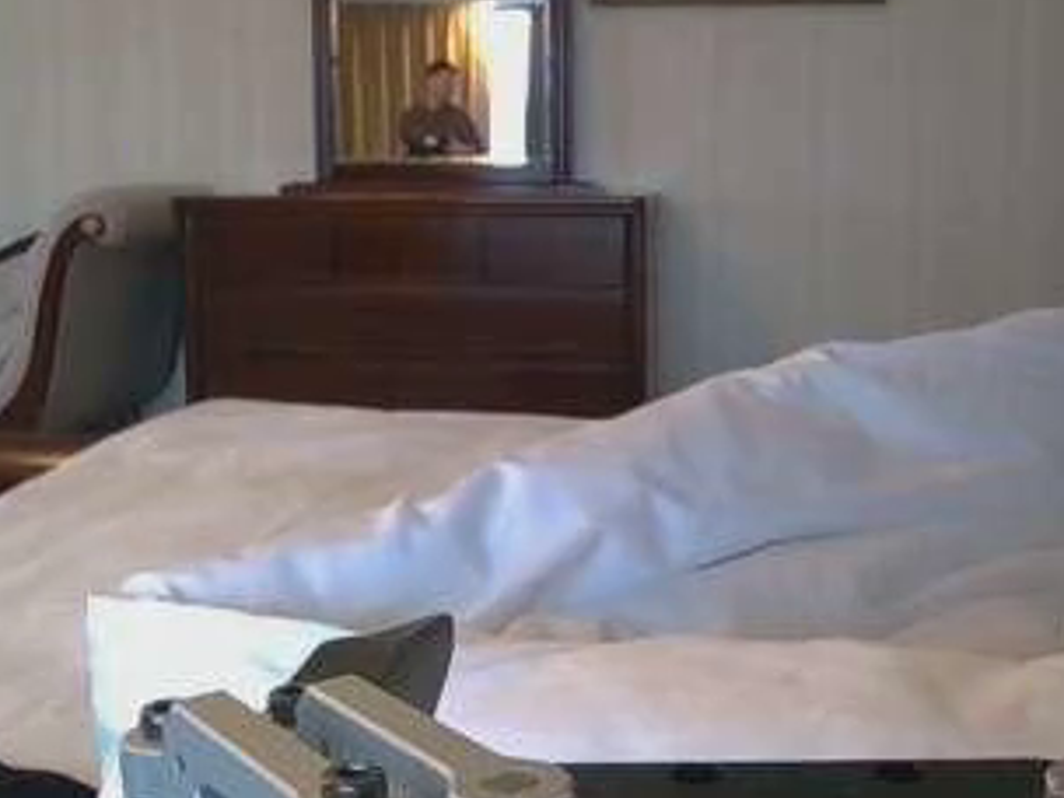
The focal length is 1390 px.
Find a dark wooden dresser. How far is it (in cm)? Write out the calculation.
Position in the image: (484, 299)
Edges: (187, 301), (645, 301)
Size in pixels = 645 - 187 = 458 px
Real size ~ 107.8 cm
Depth = focal length * real size / size in pixels = 1390 * 107.8 / 458 = 327.2 cm
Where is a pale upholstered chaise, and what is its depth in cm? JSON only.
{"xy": [47, 334], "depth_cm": 300.7}
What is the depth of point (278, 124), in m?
3.60
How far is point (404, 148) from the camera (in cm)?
358.5
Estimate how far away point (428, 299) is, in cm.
321.6
